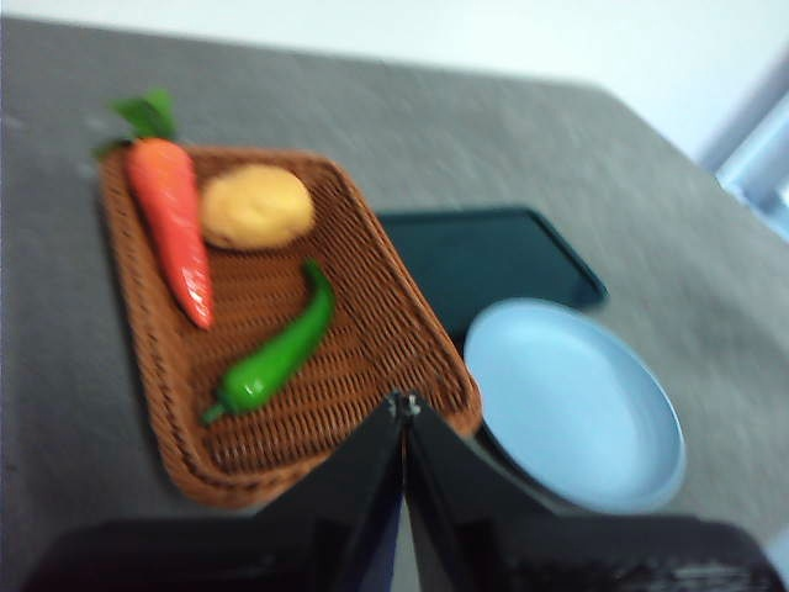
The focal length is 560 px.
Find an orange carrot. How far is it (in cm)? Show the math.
Position in the image: (174, 221)
Edges: (134, 99), (212, 312)
Span in the image = sqrt((212 - 134)^2 + (312 - 99)^2) = 227 px
Actual span: about 16.6 cm
Distance = focal length * actual span / span in the image = 560 * 16.6 / 227 = 41.0 cm
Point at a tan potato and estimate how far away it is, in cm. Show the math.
Position in the image: (255, 205)
Edges: (201, 210), (312, 203)
Span in the image = sqrt((312 - 201)^2 + (210 - 203)^2) = 111 px
Actual span: about 8.4 cm
Distance = focal length * actual span / span in the image = 560 * 8.4 / 111 = 42.4 cm
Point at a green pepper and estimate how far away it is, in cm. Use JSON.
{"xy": [279, 354], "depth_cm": 36.5}
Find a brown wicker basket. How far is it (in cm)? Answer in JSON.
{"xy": [395, 307], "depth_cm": 42.2}
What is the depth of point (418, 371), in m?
0.400
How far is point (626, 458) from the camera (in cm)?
46.6
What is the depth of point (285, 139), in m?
0.605
